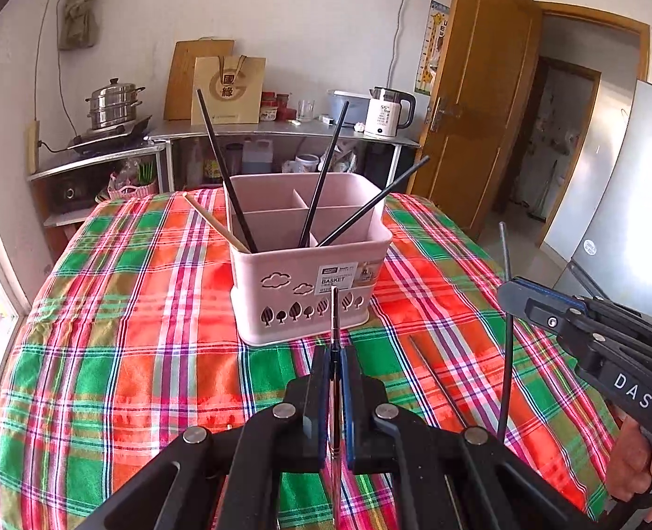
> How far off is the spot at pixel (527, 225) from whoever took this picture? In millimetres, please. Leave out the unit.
2796
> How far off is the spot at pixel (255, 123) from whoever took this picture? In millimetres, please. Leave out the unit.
1161
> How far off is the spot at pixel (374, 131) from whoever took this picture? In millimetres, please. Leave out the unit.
1174
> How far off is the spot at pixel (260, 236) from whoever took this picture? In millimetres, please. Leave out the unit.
256
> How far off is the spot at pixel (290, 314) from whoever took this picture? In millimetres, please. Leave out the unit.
276
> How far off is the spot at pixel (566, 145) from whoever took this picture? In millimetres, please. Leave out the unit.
2565
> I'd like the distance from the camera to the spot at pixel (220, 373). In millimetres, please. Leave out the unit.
240
